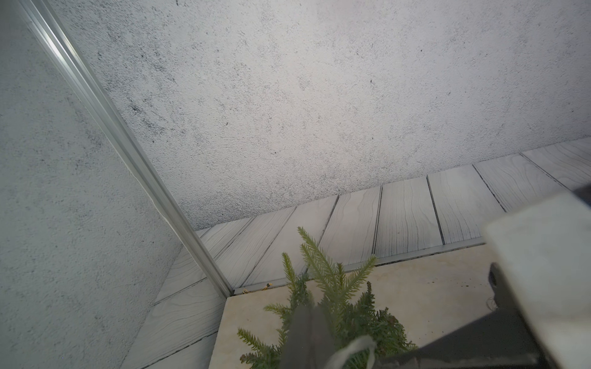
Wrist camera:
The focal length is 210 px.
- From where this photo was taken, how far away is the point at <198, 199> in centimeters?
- 55.2 cm
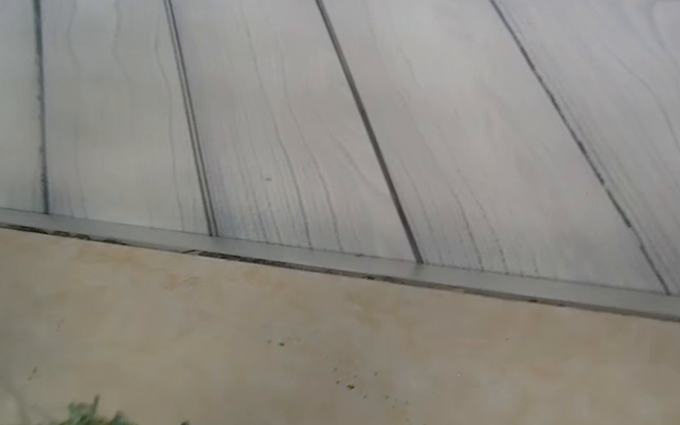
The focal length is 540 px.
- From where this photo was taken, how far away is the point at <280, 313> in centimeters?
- 50.1 cm
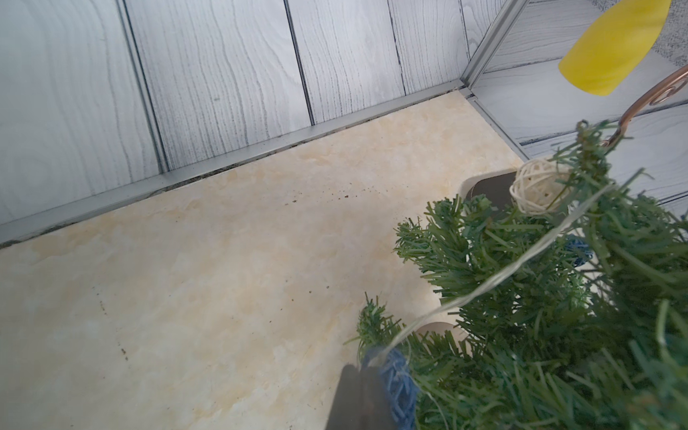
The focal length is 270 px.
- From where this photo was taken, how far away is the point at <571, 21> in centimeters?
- 48.7 cm
